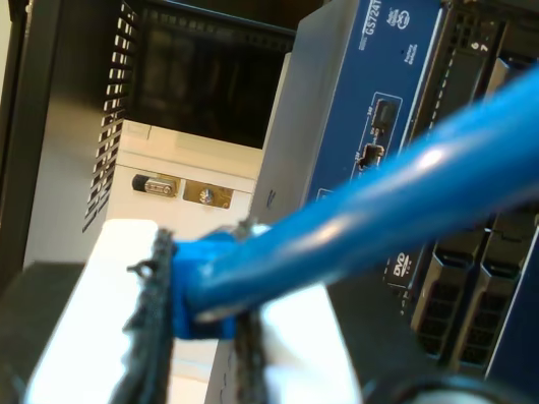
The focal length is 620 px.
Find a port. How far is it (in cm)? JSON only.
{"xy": [383, 119], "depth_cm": 33.8}
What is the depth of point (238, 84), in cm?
271.1
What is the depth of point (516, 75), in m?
0.324
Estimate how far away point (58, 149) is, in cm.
38.1
